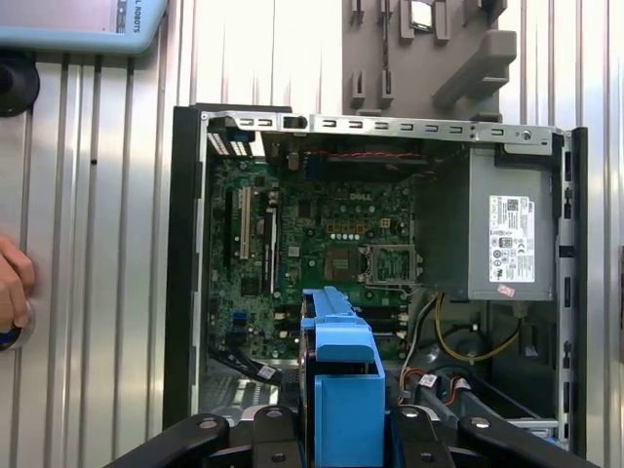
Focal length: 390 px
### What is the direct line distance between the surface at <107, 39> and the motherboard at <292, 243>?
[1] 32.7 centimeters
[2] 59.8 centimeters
1

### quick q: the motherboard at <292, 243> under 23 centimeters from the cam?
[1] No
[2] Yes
1

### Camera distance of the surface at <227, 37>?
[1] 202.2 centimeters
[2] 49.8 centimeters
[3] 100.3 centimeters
2

